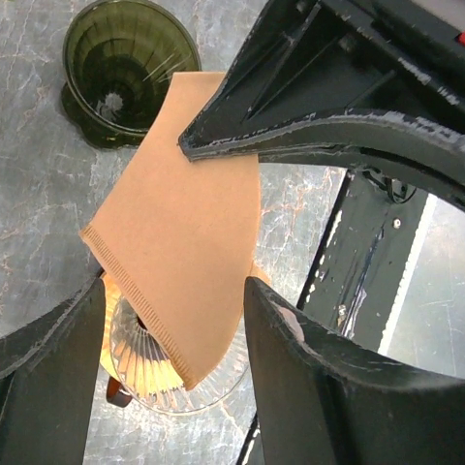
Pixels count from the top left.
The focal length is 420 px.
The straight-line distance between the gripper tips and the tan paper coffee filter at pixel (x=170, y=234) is 3.7 centimeters.
